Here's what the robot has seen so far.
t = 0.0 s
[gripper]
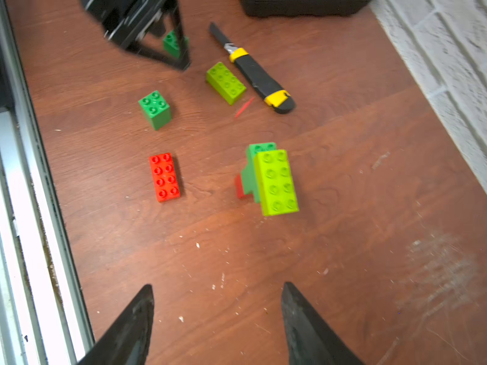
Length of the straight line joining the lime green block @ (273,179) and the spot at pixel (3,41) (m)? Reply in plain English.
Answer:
Just about 0.443 m.
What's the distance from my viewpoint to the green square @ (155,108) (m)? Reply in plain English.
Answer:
Depth: 0.275 m.
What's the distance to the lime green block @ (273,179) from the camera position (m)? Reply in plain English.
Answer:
About 0.218 m from the camera.
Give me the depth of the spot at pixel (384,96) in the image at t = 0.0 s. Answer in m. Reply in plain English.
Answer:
The depth is 0.446 m.
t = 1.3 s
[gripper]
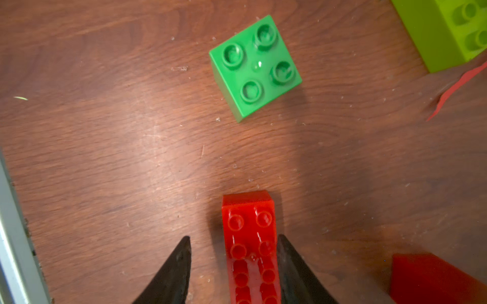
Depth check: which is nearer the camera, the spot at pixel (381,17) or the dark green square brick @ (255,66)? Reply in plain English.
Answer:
The dark green square brick @ (255,66) is nearer the lens.
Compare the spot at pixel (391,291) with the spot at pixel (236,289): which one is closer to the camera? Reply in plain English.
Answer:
That would be the spot at pixel (236,289).
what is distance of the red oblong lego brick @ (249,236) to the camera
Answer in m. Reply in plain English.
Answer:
The depth is 0.098 m.
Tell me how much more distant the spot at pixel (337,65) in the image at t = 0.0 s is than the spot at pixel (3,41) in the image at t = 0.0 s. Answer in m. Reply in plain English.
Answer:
My estimate is 0.165 m.
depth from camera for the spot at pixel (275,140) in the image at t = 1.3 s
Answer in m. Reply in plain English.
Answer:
0.113 m or so.
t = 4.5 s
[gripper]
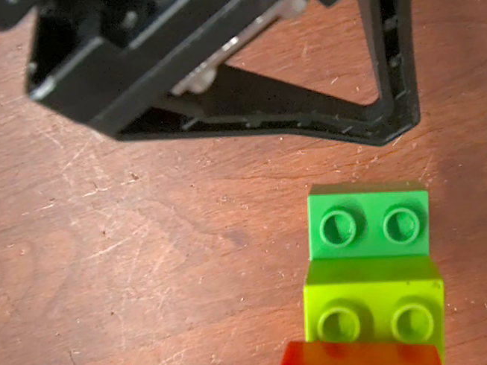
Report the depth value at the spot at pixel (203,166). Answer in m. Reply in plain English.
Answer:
The depth is 0.232 m.
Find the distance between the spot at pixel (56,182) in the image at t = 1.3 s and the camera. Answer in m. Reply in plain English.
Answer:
Looks like 0.110 m.
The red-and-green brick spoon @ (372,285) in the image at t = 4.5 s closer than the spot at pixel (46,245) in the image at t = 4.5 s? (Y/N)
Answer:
Y
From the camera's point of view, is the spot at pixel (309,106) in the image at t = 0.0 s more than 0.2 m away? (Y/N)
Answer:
Y
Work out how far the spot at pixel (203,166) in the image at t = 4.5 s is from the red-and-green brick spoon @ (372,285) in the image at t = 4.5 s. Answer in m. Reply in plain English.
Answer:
Approximately 0.143 m.
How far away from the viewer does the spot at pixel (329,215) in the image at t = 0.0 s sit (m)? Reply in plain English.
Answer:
0.358 m, roughly.
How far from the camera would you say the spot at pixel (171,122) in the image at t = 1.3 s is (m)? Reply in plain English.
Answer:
The spot at pixel (171,122) in the image at t = 1.3 s sits about 0.110 m away.
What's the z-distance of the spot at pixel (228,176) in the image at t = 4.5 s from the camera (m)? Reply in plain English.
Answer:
Maybe 0.230 m.
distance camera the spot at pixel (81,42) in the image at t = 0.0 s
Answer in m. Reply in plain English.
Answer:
Around 0.301 m.
